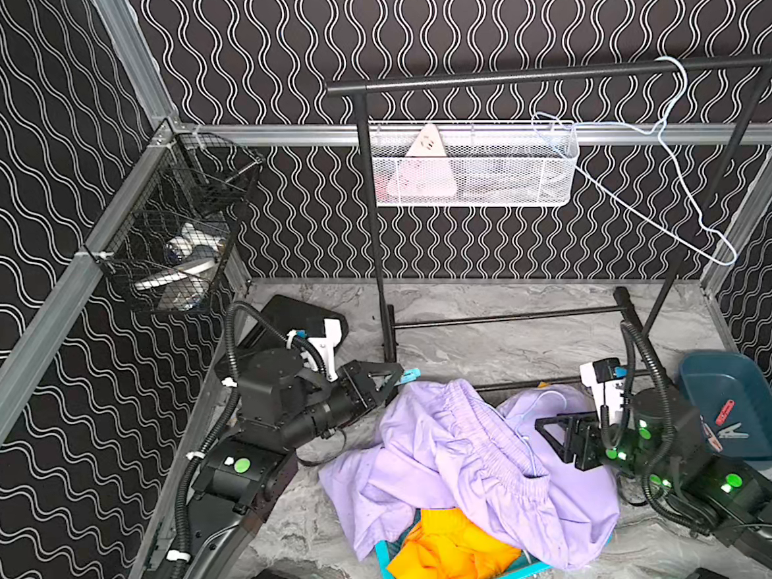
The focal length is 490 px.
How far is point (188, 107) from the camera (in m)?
0.927
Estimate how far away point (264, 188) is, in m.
1.069
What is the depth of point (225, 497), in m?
0.485
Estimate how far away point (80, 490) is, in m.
0.733
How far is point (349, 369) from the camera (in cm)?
60.8
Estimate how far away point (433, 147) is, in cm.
90.0
